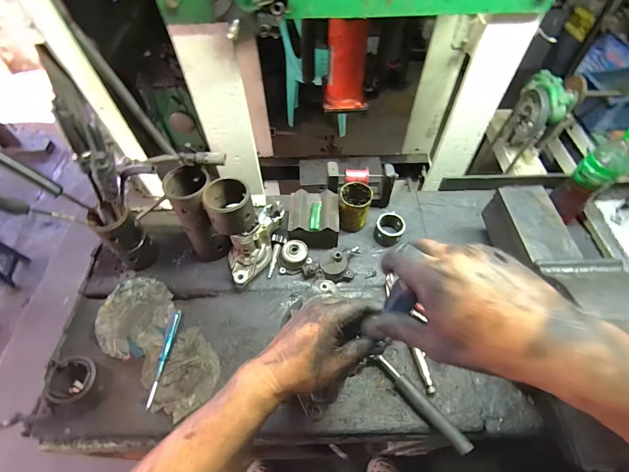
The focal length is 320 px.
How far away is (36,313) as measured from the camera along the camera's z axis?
1.624m

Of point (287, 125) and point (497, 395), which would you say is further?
point (287, 125)

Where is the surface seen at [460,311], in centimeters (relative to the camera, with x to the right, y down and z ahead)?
(10.1, 5.3, 22.3)

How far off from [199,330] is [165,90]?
5.734 ft

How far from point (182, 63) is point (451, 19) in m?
0.735

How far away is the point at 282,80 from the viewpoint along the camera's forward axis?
84.64 inches

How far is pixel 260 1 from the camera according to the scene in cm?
58.9

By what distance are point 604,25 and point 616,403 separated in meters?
1.833

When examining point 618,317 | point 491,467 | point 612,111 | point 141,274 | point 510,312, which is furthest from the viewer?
point 491,467

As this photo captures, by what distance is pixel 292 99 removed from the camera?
88.97 inches

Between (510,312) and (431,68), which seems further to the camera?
(431,68)

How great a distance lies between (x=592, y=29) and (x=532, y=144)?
923 millimetres

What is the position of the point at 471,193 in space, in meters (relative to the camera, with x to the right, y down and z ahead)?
(0.442, -0.121, 0.909)

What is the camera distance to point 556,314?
20.9 centimetres

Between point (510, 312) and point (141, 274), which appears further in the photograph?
point (141, 274)

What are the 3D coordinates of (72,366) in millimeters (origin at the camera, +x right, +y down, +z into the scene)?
(-450, 242, 594)

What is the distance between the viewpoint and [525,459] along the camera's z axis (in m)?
1.110

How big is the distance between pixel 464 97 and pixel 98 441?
1096mm

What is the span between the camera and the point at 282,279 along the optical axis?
76.6cm

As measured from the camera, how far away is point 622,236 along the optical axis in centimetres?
79.0

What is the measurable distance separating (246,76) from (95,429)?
0.980 meters

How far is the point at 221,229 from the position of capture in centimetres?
64.8

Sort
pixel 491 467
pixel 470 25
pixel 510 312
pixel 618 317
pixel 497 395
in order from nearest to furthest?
pixel 510 312
pixel 618 317
pixel 497 395
pixel 470 25
pixel 491 467
